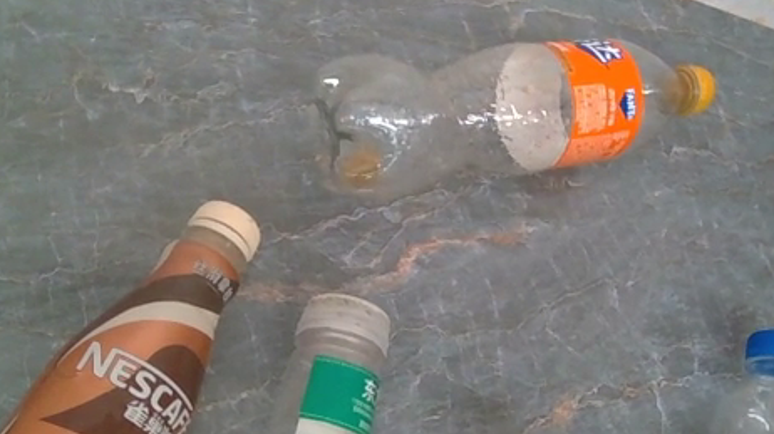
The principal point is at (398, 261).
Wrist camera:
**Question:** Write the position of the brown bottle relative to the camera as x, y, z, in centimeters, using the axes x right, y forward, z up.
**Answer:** -9.9, 22.4, -5.1

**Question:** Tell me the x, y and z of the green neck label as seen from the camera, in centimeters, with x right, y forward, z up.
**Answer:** -2.3, 26.3, -5.1

